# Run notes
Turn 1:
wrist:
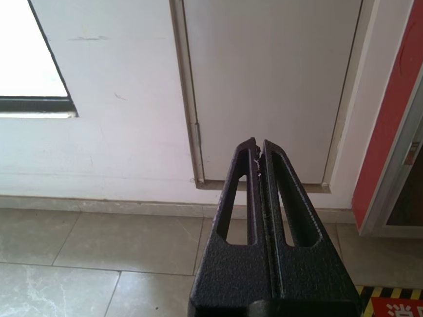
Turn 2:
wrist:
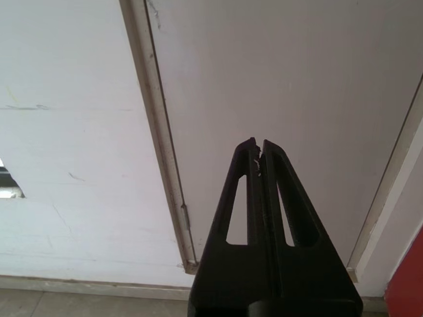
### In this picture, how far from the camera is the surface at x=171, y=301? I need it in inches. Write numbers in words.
forty-six inches

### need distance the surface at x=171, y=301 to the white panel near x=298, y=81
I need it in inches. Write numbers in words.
thirty-seven inches

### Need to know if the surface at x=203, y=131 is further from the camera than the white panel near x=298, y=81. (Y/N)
Y

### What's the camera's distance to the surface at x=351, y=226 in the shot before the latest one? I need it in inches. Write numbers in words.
fifty-three inches

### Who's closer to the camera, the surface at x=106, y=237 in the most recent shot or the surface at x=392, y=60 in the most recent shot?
the surface at x=392, y=60 in the most recent shot

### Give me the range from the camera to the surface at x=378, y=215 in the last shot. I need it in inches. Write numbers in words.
thirty-two inches

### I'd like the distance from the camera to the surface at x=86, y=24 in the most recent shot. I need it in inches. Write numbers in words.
twenty-two inches

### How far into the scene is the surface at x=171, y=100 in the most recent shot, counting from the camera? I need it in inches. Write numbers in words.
twenty-six inches

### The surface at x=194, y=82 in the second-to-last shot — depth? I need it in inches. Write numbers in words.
forty-three inches

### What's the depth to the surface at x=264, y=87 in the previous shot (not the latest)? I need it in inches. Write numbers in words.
forty-two inches

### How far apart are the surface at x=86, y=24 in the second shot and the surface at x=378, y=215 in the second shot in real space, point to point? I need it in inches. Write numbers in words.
thirty-one inches

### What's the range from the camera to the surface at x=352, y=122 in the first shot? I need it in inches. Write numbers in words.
forty-two inches

